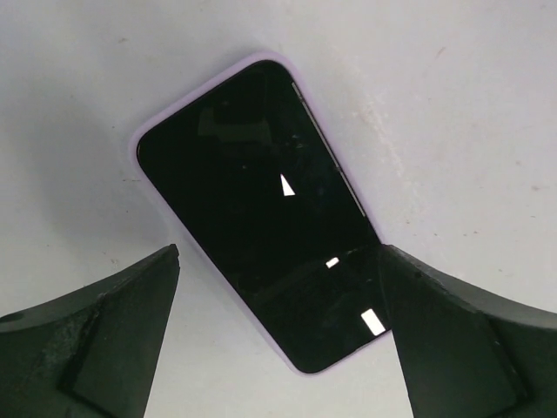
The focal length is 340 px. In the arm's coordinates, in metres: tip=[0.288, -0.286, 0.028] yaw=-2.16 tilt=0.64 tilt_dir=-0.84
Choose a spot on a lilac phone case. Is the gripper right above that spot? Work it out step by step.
Lilac phone case: pixel (260, 209)
Spot straight below the gripper: (275, 248)
Offset right in the picture ≈ -0.006 m
Offset up in the picture ≈ 0.019 m
Picture right, in the arm's axes = (cos(yaw), sin(yaw)) = (cos(-2.16), sin(-2.16)) = (-0.556, -0.831)
Picture up, in the arm's axes = (-sin(yaw), cos(yaw)) = (0.831, -0.556)
Move = offset right × picture right + offset up × picture up = -0.006 × (-0.556, -0.831) + 0.019 × (0.831, -0.556) = (0.019, -0.006) m
Target = tip + move = (0.288, -0.286) + (0.019, -0.006) = (0.307, -0.292) m
Length of the move = √(0.019² + (-0.006)²) = 0.01992 m
Lined up (within 0.02 m)? 0.01992 < 0.02, so yes
